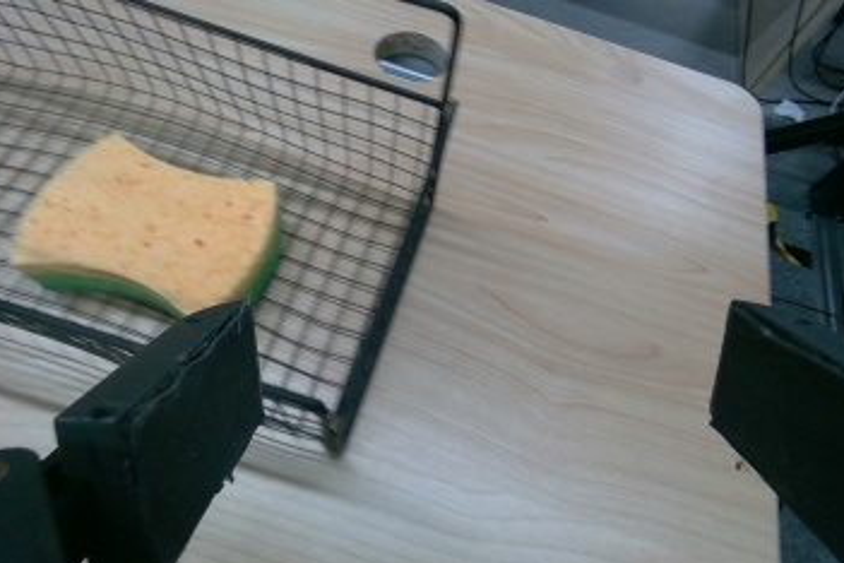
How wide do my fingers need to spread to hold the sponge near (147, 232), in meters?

0.065 m

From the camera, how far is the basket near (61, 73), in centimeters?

29.6 cm

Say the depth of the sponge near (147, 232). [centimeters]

22.7 cm

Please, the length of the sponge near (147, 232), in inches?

4.1 in

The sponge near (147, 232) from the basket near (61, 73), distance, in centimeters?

15.0 cm

